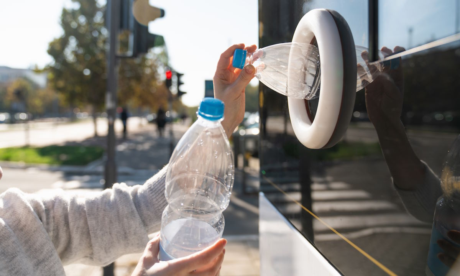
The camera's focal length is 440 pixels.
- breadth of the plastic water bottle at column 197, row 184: 7.2 centimetres
